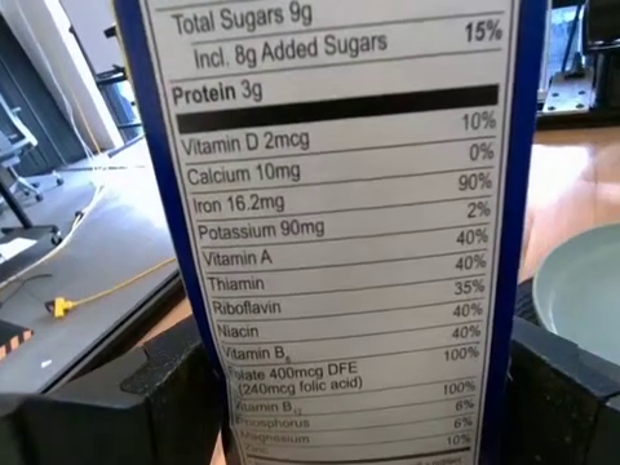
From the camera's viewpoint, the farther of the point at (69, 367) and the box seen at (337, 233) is the point at (69, 367).
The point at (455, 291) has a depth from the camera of 6.5cm.
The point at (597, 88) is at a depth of 50.4cm.
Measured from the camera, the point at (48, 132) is 392.6cm away.
